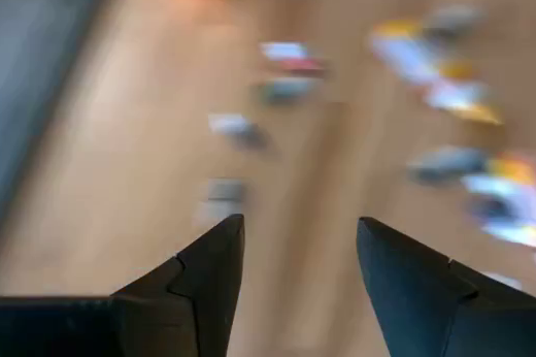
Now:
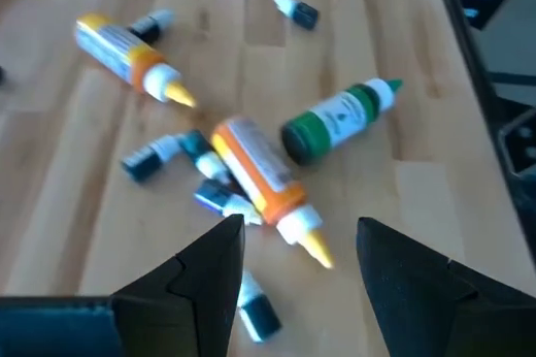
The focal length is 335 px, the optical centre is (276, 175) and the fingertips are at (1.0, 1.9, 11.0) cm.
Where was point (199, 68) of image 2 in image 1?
[490, 76]
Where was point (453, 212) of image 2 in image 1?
out of view
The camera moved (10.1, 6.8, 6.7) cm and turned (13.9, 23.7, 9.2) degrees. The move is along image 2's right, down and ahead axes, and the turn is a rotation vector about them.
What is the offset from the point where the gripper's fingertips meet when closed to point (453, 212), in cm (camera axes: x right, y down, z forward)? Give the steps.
Match in image 1: out of view, so can't triangulate
Depth by eye ≈ 26.0 cm
Right of the camera = (x - centre x) * depth / focal length = (453 - 276) * 26.0 / 335 = 13.7 cm
Down from the camera = (y - centre y) * depth / focal length = (212 - 175) * 26.0 / 335 = 2.9 cm
From the fingertips = (right, down, depth) - fingertips = (13.7, 2.9, 26.0) - (1.0, 1.9, 11.0) = (12.7, 1.0, 15.0) cm
Is that point where the fingertips would close? no
